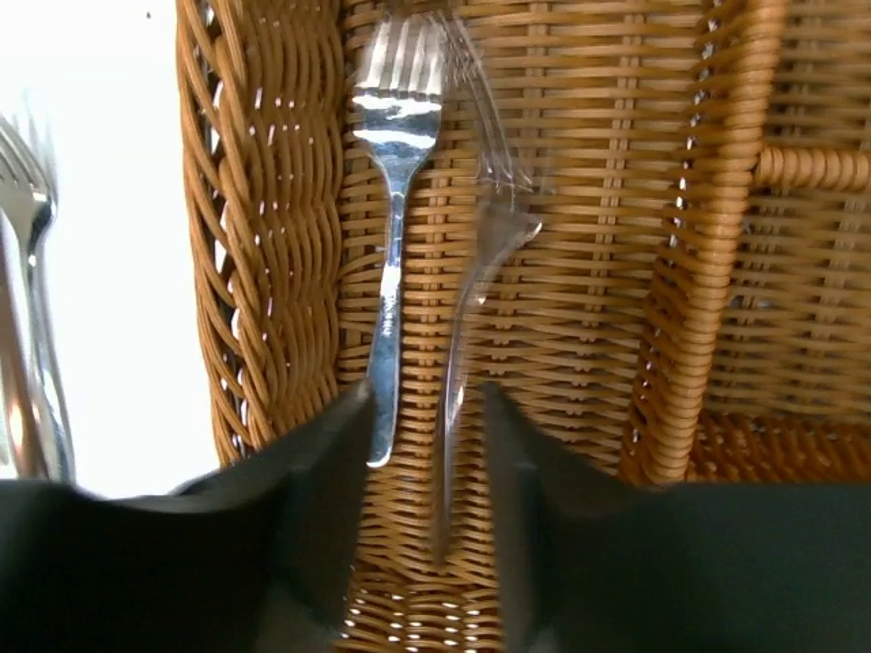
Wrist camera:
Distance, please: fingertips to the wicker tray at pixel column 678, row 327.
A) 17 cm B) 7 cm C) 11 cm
B
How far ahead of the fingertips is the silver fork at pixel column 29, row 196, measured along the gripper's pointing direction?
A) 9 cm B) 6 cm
A
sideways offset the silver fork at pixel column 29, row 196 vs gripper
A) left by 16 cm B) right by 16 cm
A
